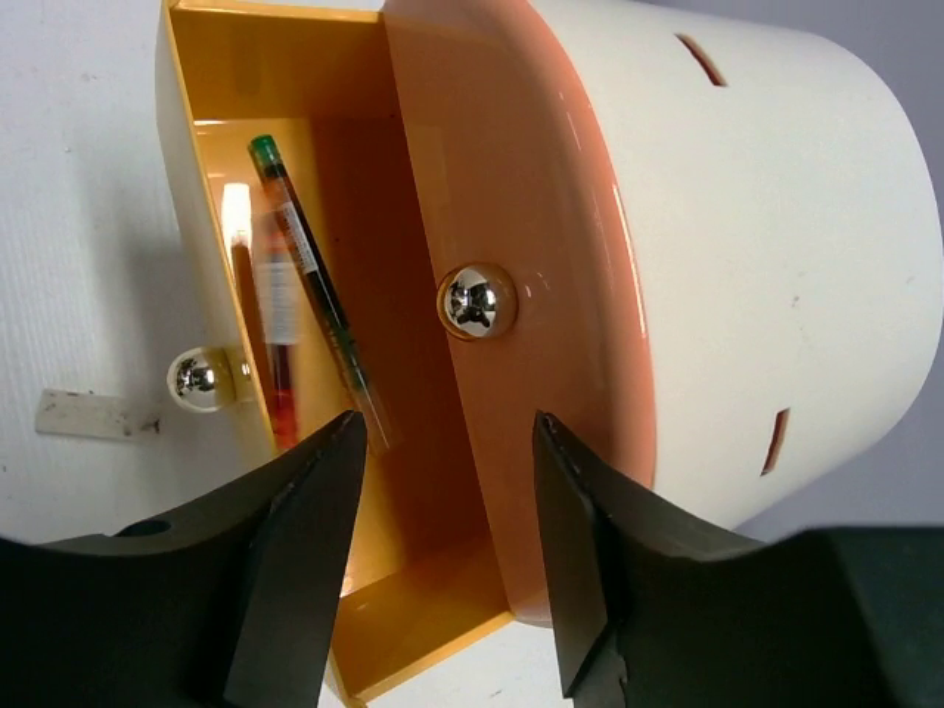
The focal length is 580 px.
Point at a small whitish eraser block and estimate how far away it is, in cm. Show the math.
Position in the image: (67, 412)
Endpoints: (96, 436), (100, 395)
Apparent size = √((100 - 96)² + (436 - 395)²) = 41 px
True size ≈ 2.0 cm
Distance from the camera = focal length × true size / apparent size = 580 × 2.0 / 41 = 28.3 cm
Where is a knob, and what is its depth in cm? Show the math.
Position in the image: (477, 295)
Endpoints: (438, 308), (515, 295)
Apparent size = √((515 - 438)² + (308 - 295)²) = 78 px
True size ≈ 2.2 cm
Distance from the camera = focal length × true size / apparent size = 580 × 2.2 / 78 = 16.4 cm
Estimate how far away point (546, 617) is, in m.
0.190
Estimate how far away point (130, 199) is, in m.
0.306
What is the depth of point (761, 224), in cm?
15.8
